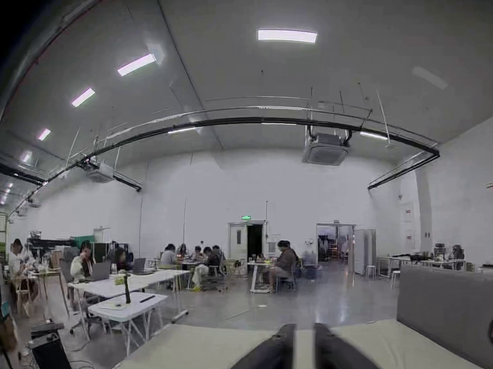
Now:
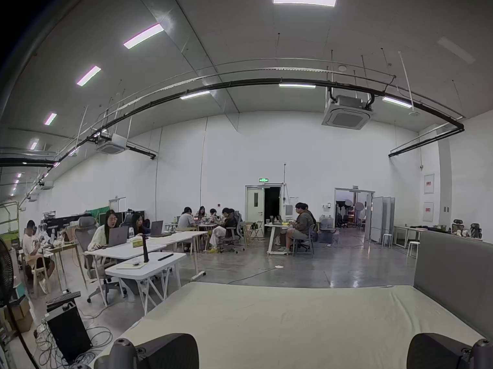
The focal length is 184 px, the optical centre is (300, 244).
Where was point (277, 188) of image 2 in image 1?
[260, 226]
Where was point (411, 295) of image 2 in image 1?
[394, 328]
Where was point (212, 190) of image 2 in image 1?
[195, 227]
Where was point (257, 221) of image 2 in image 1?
[240, 258]
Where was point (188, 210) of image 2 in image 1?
[171, 247]
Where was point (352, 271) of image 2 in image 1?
[337, 306]
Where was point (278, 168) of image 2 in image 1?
[261, 205]
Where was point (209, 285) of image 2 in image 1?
[192, 328]
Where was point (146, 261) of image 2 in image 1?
[128, 302]
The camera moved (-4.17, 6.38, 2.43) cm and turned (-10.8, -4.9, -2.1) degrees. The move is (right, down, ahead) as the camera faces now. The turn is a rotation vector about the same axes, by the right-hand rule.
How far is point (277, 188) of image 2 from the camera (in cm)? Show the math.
In image 1: (260, 226)
Lens distortion: small
With the camera's turn undone = (260, 226) rotated by (10.8, 4.9, 2.1) degrees = (276, 189)
Parallax in x = 276 - 277 = -1 px, too small to triangulate
Estimated depth ~ 683.2 cm
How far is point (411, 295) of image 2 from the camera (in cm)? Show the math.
In image 1: (394, 328)
Lens distortion: too large to triangulate
Estimated depth ~ 126.7 cm
